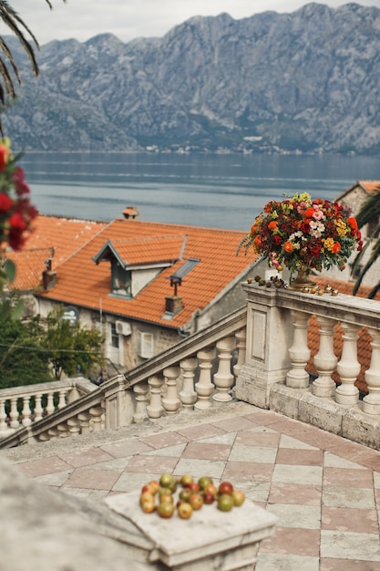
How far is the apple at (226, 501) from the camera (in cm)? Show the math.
Opposite edges: (225, 493), (225, 512)
Physical size ~ 8.0 cm
Size in pixels = 512 - 493 = 19 px
Focal length ~ 780 px
Distance = focal length * physical size / size in pixels = 780 * 8.0 / 19 = 328.4 cm
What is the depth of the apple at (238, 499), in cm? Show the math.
Opposite edges: (238, 490), (238, 507)
Physical size ~ 7.6 cm
Size in pixels = 507 - 490 = 17 px
Distance = focal length * physical size / size in pixels = 780 * 7.6 / 17 = 348.7 cm
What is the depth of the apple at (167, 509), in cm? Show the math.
Opposite edges: (156, 510), (174, 510)
Physical size ~ 7.7 cm
Size in pixels = 174 - 156 = 18 px
Distance = focal length * physical size / size in pixels = 780 * 7.7 / 18 = 333.7 cm
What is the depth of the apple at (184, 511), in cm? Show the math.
Opposite edges: (185, 501), (185, 519)
Physical size ~ 7.7 cm
Size in pixels = 519 - 501 = 18 px
Distance = focal length * physical size / size in pixels = 780 * 7.7 / 18 = 333.7 cm
